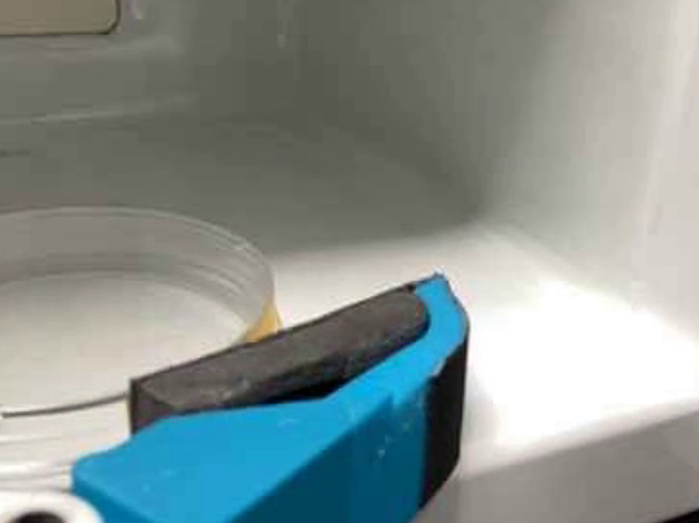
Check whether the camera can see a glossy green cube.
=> Nope.
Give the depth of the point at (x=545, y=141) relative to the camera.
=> 25.5 cm.
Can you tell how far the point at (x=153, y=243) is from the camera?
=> 23.7 cm.
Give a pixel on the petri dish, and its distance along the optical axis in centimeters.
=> (x=25, y=306), 21.9 cm
